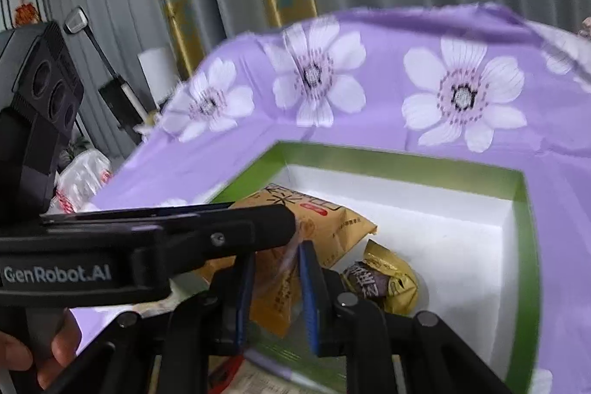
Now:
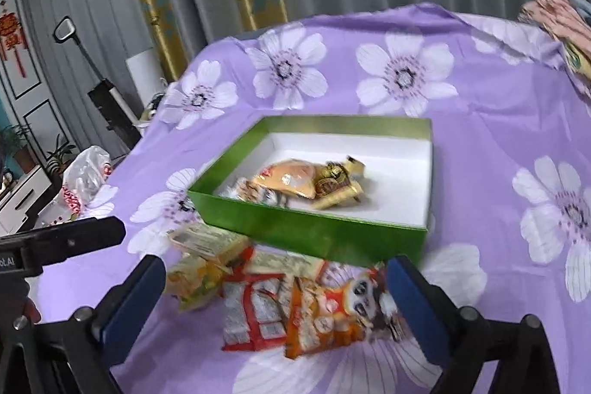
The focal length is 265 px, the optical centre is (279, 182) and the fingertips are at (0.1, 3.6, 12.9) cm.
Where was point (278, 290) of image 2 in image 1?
out of view
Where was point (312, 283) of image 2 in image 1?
out of view
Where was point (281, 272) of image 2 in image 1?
out of view
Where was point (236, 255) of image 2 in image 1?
[218, 364]
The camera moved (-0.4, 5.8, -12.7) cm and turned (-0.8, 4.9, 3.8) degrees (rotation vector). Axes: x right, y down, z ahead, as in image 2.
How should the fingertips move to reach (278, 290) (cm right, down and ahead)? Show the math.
Same point in image 1: out of view, so can't triangulate
Depth by eye ≈ 23.5 cm
Right of the camera ≈ -0.1 cm
Down from the camera ≈ 10.2 cm
From the fingertips = (right, down, depth) − fingertips = (-0.1, 10.2, 23.5) − (0.1, 3.6, 12.9) = (-0.2, 6.6, 10.6) cm
Between the fingers? no
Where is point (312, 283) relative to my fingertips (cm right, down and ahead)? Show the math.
Same point in image 1: out of view, so can't triangulate
Depth by eye ≈ 22.0 cm
Right of the camera ≈ 2.9 cm
Down from the camera ≈ 9.0 cm
From the fingertips = (right, down, depth) − fingertips = (2.9, 9.0, 22.0) − (0.1, 3.6, 12.9) = (2.8, 5.4, 9.1) cm
Between the fingers? no
